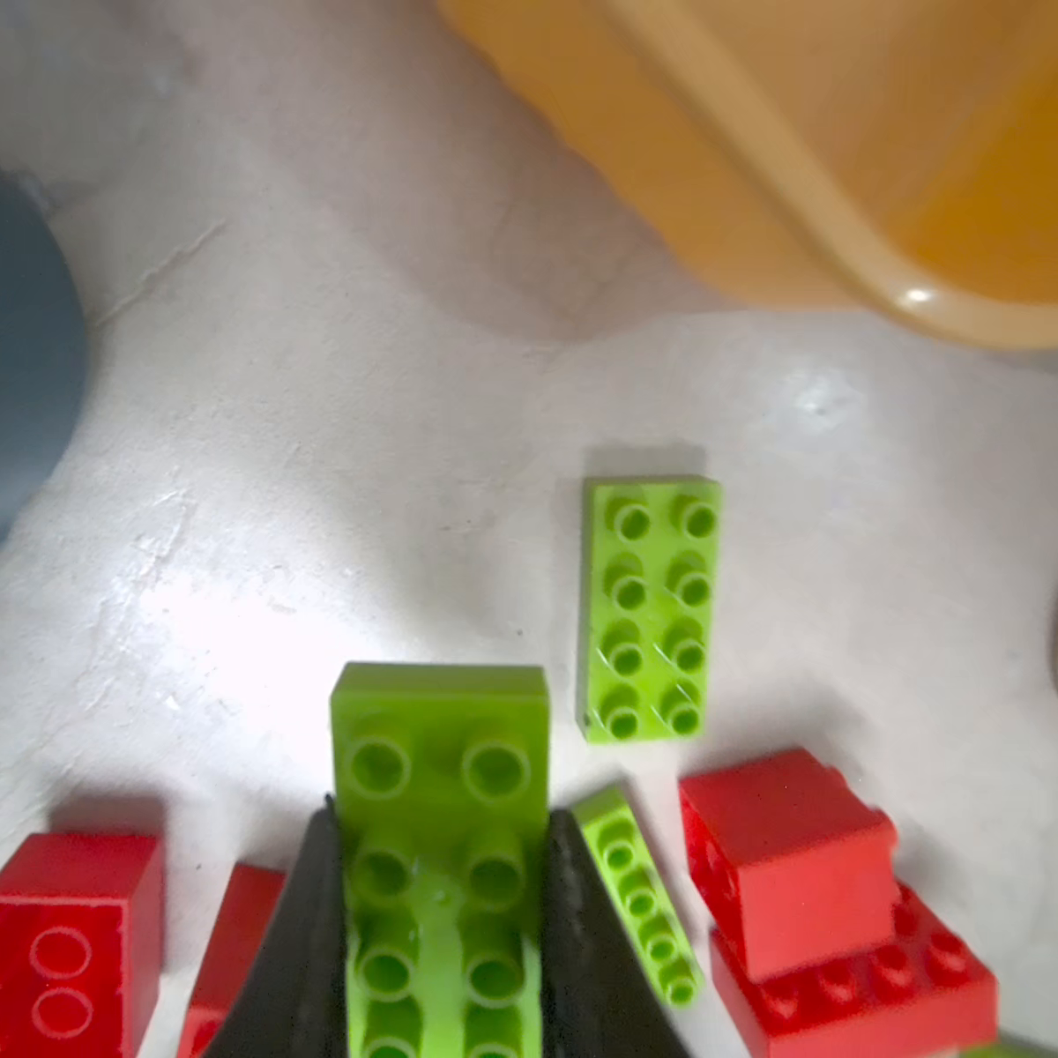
If this photo were printed on clear film and viewed from the back, would the red lego at (790, 850) be on the right or left of the lime green brick at (608, 824)?
Answer:
Left.
Suppose the red lego at (790, 850) gets bumped leftward in the photo. Does that move it toward the centre?
Answer:
Yes.
With the gripper at the image centre, which of its sides is more likely to bump the yellow bin at (990, 126), right or left?
Answer:
Right.
